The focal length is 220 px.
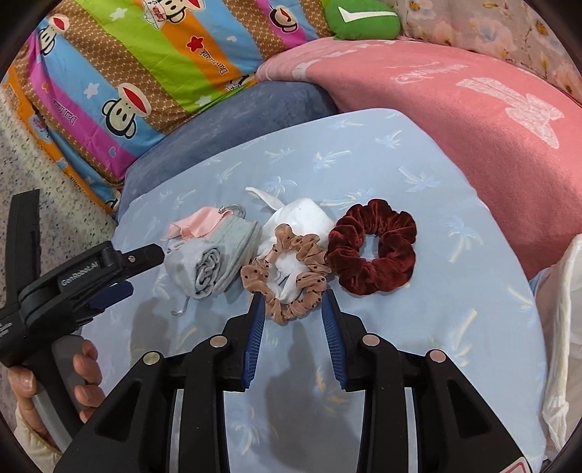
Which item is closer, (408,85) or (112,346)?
(112,346)

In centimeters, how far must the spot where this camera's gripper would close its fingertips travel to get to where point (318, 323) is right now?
5.0

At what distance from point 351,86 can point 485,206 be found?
15.82 inches

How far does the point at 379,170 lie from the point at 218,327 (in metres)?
0.241

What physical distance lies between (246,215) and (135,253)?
0.483 feet

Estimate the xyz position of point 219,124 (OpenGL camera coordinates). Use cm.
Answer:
(-21.8, 35.9, -57.8)

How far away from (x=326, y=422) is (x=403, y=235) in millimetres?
153

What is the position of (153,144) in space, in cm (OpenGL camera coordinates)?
(-55.6, 40.2, -70.9)

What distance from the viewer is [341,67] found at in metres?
0.418

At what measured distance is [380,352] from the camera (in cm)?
7.0

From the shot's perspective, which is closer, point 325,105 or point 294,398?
point 294,398

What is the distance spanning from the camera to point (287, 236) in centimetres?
18.3

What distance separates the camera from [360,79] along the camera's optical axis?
0.371 metres

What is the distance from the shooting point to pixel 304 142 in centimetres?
32.0

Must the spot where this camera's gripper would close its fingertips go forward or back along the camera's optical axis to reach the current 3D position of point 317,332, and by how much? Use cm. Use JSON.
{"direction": "forward", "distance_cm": 3.5}

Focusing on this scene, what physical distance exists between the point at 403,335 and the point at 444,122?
0.324m

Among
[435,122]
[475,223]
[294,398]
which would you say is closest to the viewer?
[294,398]

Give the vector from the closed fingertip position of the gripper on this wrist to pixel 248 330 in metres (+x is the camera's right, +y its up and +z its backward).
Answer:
(-0.019, 0.001, 0.042)

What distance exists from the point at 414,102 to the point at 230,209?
34.8 centimetres

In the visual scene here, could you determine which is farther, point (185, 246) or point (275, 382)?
point (185, 246)

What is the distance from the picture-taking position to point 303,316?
0.575ft

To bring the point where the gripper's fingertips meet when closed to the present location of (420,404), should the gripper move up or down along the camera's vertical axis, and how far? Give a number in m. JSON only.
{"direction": "down", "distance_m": 0.021}

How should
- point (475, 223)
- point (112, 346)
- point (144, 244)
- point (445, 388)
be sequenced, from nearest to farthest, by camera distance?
point (445, 388) < point (475, 223) < point (112, 346) < point (144, 244)

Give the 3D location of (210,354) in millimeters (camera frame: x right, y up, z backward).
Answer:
(-29, -39, -69)

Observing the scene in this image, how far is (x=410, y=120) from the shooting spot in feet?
0.948

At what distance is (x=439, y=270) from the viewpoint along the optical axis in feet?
0.511

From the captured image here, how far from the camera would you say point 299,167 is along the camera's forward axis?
0.938 ft
